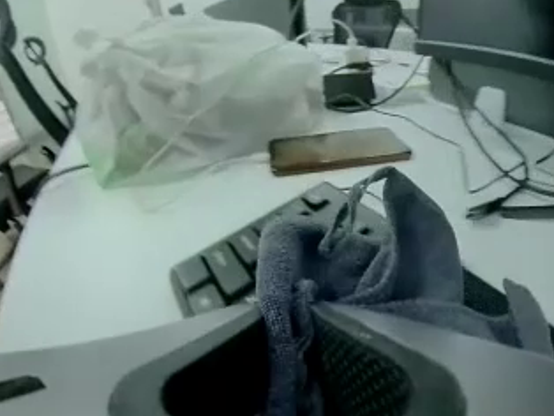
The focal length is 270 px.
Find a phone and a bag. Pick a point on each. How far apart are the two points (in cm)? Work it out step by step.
Phone: at (350, 147), depth ~ 29.2 cm
Bag: at (184, 97), depth ~ 25.9 cm
Gap across the image ~ 18.3 cm
Depth gap = 29.2 - 25.9 = 3.3 cm
Distance = sqrt(gap across the image**2 + depth gap**2) = sqrt(18.3**2 + 3.3**2) = 18.6 cm
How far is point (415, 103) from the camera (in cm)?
41.6
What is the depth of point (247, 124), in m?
0.294
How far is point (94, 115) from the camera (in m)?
0.258
